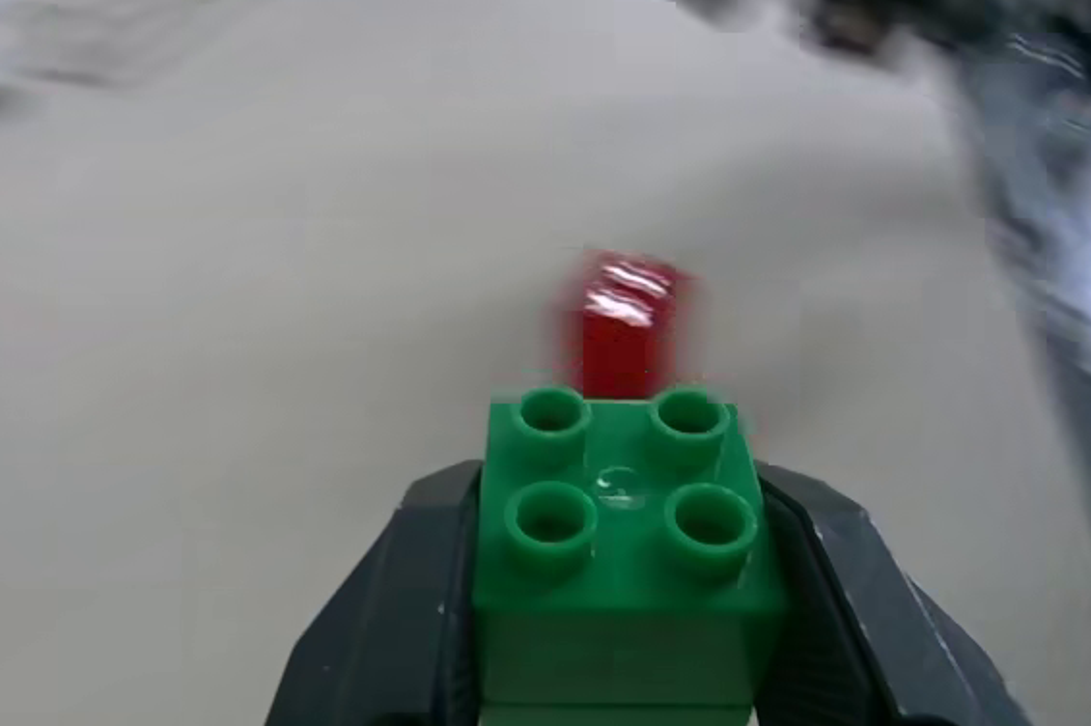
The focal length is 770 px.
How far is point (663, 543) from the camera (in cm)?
7.5
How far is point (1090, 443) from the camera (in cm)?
23.4
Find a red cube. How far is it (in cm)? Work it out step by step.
Location: (620, 323)
Opposite edges: (567, 320), (672, 334)
Apparent span = sqrt((672 - 567)^2 + (334 - 320)^2) = 106 px
Physical span: about 3.2 cm
Depth = focal length * physical span / apparent span = 770 * 3.2 / 106 = 23.2 cm
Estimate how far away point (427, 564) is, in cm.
6.8
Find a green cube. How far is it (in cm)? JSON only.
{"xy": [615, 572], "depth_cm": 7.3}
